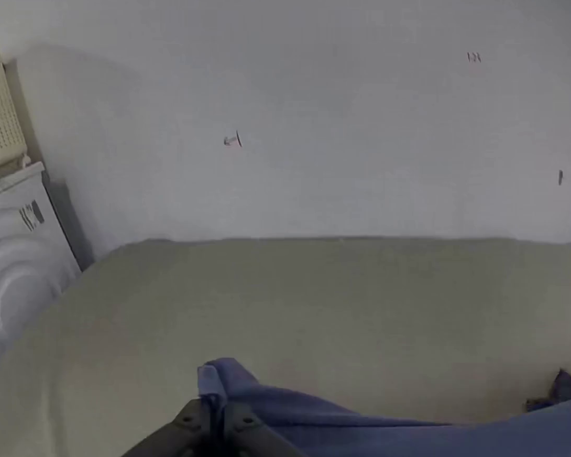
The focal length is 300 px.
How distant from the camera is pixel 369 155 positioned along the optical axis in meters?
0.734

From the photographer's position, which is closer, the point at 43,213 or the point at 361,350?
the point at 361,350

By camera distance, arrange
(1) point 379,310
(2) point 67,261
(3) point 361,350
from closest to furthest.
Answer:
(3) point 361,350 < (1) point 379,310 < (2) point 67,261

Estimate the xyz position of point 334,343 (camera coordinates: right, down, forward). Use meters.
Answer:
(0.081, 0.173, 0.435)

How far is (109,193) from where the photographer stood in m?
0.851

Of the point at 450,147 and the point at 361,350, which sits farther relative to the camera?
the point at 450,147

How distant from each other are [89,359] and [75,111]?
0.763 m

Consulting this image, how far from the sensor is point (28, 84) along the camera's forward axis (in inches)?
27.02

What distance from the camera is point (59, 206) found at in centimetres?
88.6

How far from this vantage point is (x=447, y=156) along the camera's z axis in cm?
70.6

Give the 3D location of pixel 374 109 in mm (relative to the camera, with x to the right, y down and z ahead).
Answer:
(223, -290, 687)

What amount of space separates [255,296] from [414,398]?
34.1 centimetres

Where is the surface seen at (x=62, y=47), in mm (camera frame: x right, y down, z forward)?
(-631, -608, 642)

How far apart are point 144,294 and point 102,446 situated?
0.366 m

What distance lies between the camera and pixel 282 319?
1.630ft

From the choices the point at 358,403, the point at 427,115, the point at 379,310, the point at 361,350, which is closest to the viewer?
the point at 358,403

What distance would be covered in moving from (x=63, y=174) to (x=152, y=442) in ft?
3.570

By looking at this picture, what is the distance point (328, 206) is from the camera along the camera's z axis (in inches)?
31.53

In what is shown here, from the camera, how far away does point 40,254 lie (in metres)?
0.670

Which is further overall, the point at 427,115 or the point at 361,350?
the point at 427,115

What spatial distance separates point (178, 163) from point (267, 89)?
1.044 ft

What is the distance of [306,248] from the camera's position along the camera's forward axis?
2.419ft

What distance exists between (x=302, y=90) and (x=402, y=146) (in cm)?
27.6
